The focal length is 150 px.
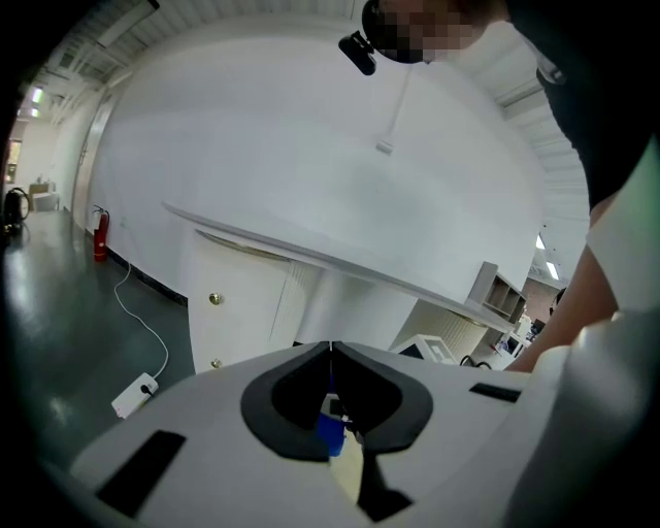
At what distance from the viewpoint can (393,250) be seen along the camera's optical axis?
2.565 feet

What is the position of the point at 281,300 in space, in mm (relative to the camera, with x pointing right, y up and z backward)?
(-114, -84, -348)

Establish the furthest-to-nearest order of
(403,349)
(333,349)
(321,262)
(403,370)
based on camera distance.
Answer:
1. (321,262)
2. (403,349)
3. (333,349)
4. (403,370)

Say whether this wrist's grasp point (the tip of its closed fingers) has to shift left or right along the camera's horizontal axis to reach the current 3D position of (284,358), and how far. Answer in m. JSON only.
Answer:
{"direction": "left", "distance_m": 0.035}

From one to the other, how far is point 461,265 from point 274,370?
1.149 metres

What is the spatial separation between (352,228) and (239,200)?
0.577 m

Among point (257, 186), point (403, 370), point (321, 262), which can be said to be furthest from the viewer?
point (257, 186)

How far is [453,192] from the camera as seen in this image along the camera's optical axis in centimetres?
70.9

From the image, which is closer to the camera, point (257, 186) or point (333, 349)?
point (333, 349)

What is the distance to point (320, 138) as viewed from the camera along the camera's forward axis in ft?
2.043

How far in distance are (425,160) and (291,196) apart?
0.734 m

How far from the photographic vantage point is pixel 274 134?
60.1cm

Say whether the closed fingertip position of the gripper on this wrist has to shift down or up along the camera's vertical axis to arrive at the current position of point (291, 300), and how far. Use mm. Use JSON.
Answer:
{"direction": "down", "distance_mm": 36}

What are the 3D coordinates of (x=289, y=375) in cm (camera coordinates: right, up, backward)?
(-2.0, -5.3, -6.4)

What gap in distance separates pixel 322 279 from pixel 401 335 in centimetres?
46.2

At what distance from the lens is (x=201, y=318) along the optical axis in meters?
0.300

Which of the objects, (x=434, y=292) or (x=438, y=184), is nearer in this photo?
(x=434, y=292)

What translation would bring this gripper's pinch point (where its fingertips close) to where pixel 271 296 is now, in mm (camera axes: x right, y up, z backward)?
(-138, -18, -219)

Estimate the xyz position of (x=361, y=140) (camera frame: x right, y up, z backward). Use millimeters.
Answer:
(152, 606, -634)

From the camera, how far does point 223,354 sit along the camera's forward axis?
336 mm

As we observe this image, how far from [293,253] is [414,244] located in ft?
2.454

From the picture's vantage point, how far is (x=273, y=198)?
687 millimetres

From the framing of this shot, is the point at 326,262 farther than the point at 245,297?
No

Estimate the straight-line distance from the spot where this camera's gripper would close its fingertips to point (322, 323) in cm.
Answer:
83.0

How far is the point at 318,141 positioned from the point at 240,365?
2.788ft

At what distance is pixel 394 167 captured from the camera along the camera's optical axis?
2.211 feet

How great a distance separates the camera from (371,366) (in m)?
0.071
